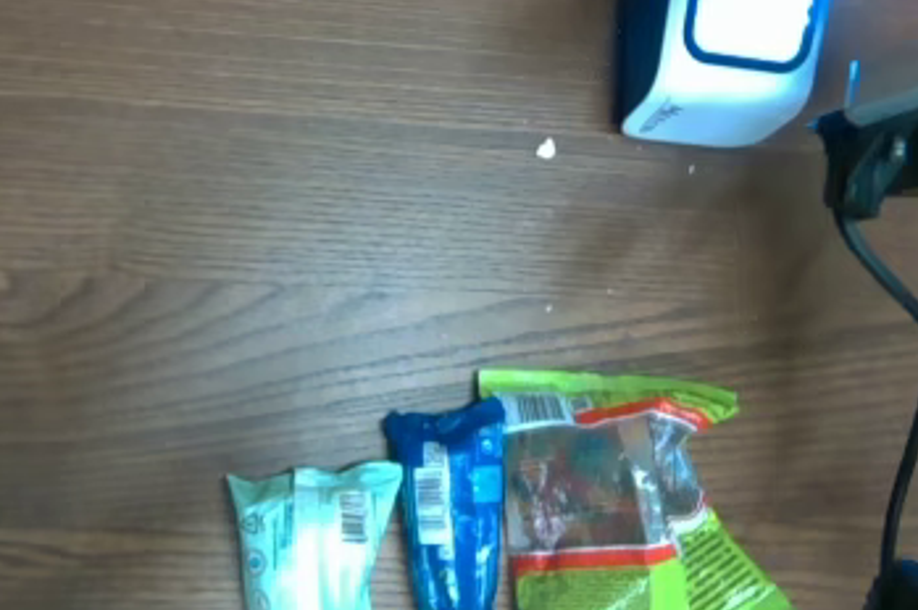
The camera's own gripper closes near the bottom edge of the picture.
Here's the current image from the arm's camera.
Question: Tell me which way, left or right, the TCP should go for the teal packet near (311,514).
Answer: left

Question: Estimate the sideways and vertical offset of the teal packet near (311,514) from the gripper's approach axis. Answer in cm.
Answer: 4.2 left, 19.0 down

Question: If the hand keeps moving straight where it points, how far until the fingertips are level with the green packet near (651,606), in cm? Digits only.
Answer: 24.1

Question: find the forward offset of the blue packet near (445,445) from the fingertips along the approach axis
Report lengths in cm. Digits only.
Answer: 27.9

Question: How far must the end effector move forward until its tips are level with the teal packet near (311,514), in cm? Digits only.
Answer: 24.3

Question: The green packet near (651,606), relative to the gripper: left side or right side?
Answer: right

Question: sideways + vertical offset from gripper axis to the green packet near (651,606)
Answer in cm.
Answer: 12.3 right, 24.5 down

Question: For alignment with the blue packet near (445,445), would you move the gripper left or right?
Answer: right

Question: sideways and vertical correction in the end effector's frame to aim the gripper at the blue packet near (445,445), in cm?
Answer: 2.2 right, 17.7 down

